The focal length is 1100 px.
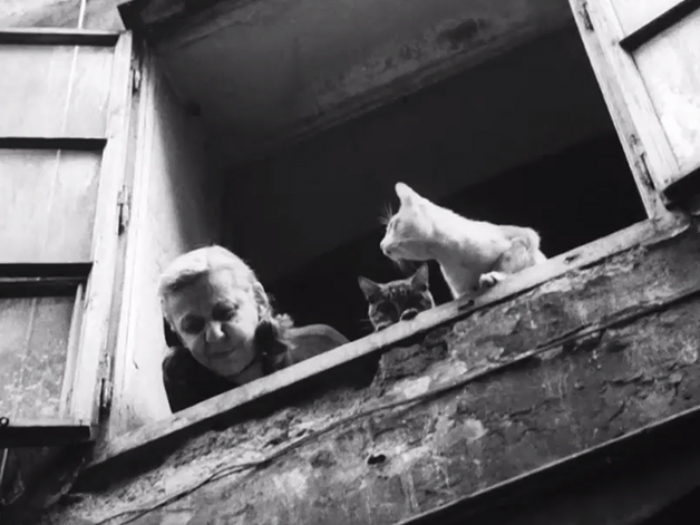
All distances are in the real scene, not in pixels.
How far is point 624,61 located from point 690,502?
5.16 feet

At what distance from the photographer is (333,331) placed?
383cm

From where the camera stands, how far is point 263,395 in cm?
318

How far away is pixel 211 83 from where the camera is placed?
488 cm

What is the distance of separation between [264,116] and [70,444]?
2248 mm

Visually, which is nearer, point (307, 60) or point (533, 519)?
point (533, 519)

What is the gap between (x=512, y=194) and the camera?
5.36 m

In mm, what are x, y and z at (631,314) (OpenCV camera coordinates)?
(736, 137, 2871)

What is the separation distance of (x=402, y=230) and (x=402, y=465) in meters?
0.95

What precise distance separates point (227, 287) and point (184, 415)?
20.6 inches

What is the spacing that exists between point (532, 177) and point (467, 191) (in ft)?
1.06

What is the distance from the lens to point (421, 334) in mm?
3129

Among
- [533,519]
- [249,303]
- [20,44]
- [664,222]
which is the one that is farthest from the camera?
[20,44]

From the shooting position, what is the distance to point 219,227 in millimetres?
5012

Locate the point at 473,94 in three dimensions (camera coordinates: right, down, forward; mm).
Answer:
(580, -793, 5168)

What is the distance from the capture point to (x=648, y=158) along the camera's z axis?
3.24 m

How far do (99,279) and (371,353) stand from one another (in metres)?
1.06

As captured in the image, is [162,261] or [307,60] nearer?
[162,261]

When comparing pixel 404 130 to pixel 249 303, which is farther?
pixel 404 130

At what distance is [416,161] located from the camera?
536cm

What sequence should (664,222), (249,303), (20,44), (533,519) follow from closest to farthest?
(533,519)
(664,222)
(249,303)
(20,44)

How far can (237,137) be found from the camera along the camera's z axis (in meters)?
5.15

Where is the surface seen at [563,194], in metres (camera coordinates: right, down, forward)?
(1.04, -0.33, 5.35)
